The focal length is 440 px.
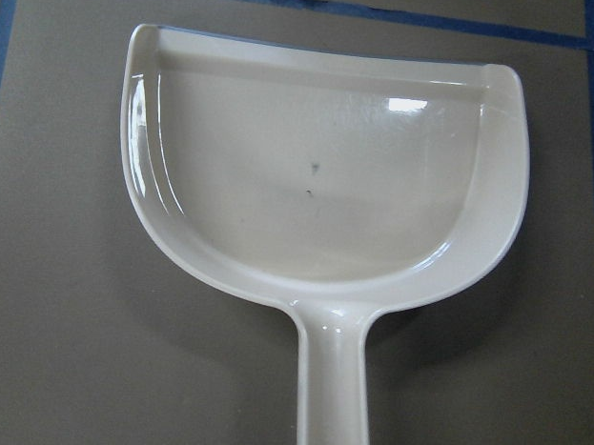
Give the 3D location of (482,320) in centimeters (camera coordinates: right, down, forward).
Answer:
(11.4, 6.0, 27.1)

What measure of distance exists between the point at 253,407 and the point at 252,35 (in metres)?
0.227

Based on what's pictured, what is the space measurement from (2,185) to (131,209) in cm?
7.4

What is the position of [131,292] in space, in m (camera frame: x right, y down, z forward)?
(-0.095, 0.040, 0.254)

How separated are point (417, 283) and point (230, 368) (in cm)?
11.8

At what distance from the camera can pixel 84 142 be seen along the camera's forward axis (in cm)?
26.5

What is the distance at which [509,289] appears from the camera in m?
0.276

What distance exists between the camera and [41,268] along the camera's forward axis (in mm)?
251

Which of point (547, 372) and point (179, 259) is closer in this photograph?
point (179, 259)

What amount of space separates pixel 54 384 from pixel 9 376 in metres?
0.025

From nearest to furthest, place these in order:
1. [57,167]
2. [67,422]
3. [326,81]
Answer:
[67,422]
[57,167]
[326,81]

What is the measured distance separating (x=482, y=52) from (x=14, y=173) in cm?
30.6

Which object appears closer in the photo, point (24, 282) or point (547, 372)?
point (24, 282)

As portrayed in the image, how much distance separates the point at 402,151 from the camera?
281 millimetres

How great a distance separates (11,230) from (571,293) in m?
0.341

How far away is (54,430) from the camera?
0.781 ft

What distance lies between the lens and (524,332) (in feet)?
0.894

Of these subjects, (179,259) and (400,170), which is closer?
(179,259)

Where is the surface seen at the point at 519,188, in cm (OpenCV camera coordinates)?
(13.3, -2.1, 26.6)

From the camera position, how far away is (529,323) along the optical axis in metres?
0.274

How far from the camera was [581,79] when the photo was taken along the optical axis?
0.305 m

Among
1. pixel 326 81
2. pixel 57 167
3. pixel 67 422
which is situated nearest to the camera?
pixel 67 422

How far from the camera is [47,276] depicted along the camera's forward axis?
0.251 meters
